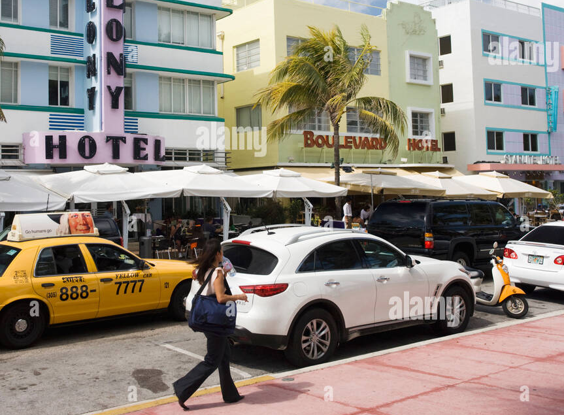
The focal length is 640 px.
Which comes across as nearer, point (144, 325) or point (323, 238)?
point (323, 238)

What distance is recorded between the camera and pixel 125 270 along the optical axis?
9557 mm

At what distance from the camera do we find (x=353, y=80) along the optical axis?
21.9 m

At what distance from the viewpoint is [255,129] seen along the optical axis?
2920 centimetres

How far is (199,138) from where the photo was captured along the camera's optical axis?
26.1 metres

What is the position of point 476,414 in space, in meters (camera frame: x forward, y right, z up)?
(5.74, 1.64, -1.75)

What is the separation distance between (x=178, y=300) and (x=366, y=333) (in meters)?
3.30

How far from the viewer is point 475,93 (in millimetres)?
38498

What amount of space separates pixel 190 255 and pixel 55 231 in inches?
373

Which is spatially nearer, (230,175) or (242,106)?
(230,175)

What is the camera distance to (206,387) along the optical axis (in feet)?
21.9

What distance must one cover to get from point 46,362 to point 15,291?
1125 millimetres

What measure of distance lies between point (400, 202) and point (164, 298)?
21.4 feet

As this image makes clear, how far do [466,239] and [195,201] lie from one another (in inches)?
577

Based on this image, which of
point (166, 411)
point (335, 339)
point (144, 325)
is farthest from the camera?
point (144, 325)

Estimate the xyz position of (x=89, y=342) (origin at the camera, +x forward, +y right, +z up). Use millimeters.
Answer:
(8980, -2696, -1889)

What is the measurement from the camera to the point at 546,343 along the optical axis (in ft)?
28.3

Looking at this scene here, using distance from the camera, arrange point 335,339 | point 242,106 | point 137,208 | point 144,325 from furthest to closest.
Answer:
1. point 242,106
2. point 137,208
3. point 144,325
4. point 335,339

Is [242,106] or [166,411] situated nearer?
[166,411]

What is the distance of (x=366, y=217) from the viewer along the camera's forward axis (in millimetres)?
27259

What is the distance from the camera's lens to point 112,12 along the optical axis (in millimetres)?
22726

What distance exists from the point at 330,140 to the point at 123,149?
10.9 m

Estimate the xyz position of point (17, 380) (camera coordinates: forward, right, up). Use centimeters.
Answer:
(699, -290, -190)
